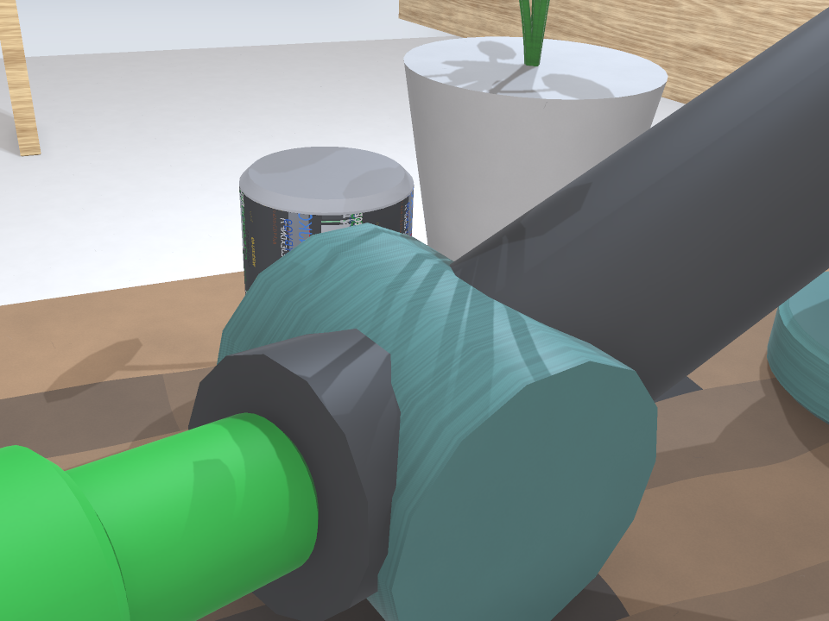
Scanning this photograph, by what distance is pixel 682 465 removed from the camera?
389 mm

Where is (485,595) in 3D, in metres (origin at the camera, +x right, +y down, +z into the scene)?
(0.022, 0.088, 0.274)

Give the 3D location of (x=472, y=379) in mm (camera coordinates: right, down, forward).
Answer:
(16, 19, 250)

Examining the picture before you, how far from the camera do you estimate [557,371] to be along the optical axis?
249 mm

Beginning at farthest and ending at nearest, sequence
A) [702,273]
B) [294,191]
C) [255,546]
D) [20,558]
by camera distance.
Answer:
1. [294,191]
2. [702,273]
3. [255,546]
4. [20,558]

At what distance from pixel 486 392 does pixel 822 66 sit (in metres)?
0.18

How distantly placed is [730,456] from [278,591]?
0.726ft

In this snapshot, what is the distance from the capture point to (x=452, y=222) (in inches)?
19.22

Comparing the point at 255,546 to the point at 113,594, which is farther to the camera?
the point at 255,546

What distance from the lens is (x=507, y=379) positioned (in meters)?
0.25

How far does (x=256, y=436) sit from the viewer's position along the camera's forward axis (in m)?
0.24

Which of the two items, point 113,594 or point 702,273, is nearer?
point 113,594

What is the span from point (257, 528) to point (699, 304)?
0.16 meters

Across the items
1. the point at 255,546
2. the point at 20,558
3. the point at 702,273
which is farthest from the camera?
the point at 702,273

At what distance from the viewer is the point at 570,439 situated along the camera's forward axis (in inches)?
10.48

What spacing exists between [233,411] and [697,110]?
19.6 cm

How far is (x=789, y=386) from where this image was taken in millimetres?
435

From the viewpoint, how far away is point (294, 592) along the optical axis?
0.27m

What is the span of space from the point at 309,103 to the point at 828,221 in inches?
137.76

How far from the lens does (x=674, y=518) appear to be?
35.8 centimetres

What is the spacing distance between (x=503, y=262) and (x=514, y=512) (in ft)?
0.27

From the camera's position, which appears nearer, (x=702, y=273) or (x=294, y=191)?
(x=702, y=273)

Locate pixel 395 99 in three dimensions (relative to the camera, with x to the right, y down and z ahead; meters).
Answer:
(-0.078, -0.890, 3.761)
